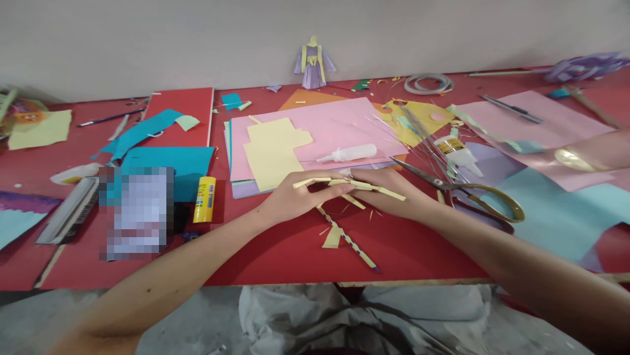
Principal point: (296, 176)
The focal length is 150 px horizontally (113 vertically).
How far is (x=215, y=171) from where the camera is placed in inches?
11.78

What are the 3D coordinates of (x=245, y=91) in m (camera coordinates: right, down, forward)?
(-0.133, -0.294, 0.404)

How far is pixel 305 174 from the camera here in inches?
7.50

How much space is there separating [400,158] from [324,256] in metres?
0.25

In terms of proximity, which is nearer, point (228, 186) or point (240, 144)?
point (228, 186)

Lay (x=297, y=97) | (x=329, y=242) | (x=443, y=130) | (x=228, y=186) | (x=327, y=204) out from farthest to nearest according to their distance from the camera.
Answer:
1. (x=297, y=97)
2. (x=443, y=130)
3. (x=228, y=186)
4. (x=327, y=204)
5. (x=329, y=242)

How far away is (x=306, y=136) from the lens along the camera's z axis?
31.0 cm

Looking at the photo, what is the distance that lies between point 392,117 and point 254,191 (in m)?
0.35

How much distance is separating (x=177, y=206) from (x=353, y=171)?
0.961ft

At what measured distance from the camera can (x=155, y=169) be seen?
25.2cm

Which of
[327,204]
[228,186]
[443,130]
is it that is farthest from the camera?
[443,130]

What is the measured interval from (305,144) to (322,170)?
131 millimetres

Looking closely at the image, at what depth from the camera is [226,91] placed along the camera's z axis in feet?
1.34

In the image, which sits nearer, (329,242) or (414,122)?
(329,242)

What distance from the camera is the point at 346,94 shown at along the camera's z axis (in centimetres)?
37.4

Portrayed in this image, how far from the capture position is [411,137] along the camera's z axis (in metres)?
0.30

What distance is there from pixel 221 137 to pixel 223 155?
2.35 inches

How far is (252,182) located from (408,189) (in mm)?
231

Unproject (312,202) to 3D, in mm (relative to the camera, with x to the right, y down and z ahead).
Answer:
(20, 42, 181)

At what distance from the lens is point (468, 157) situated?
0.26 metres

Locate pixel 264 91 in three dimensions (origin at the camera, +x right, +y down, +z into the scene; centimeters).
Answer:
(-8.2, -29.0, 39.8)

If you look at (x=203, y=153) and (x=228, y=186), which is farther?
(x=203, y=153)

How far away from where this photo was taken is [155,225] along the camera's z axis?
0.25 metres
